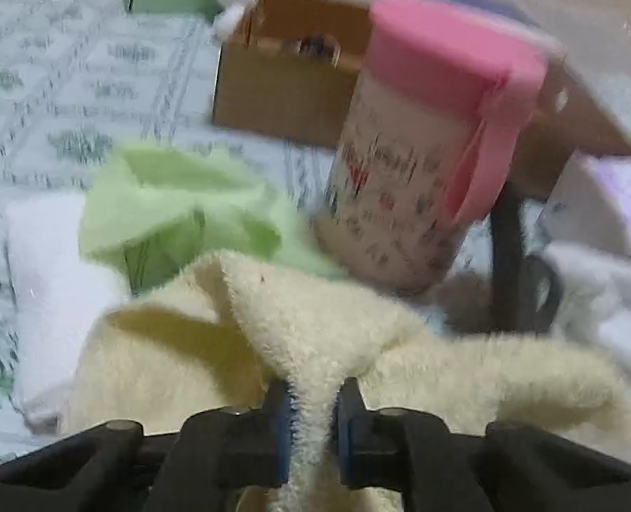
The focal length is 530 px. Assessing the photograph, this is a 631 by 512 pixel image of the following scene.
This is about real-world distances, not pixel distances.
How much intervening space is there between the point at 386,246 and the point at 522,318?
8.3 centimetres

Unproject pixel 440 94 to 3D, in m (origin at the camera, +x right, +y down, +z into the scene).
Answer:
(0.054, -0.070, 0.214)

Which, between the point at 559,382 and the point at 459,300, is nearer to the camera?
the point at 559,382

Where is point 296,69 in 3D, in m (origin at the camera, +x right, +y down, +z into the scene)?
(-0.012, -0.124, 0.334)

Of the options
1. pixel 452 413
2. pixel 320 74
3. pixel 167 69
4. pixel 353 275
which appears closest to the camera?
pixel 452 413

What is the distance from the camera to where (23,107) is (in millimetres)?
335

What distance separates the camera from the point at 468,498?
69 millimetres

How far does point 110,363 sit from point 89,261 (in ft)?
0.203

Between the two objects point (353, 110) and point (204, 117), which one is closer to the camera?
point (353, 110)

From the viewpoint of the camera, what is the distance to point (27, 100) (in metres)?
0.346

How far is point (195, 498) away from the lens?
2.72 inches

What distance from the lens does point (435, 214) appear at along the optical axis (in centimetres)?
25.3

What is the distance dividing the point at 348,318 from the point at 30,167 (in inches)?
9.42

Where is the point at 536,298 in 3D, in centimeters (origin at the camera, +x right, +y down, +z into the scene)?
(9.8, 1.9, 21.8)

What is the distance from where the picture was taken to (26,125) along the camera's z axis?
321 mm

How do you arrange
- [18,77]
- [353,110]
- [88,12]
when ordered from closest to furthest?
[353,110] → [18,77] → [88,12]

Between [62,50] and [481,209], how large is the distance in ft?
1.306

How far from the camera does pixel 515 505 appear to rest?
73mm

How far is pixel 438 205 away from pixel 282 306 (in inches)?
4.86

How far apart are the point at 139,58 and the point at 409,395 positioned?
40.2 cm

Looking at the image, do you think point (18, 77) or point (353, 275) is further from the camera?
point (18, 77)

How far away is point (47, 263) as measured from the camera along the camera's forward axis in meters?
0.205

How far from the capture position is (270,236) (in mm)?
239
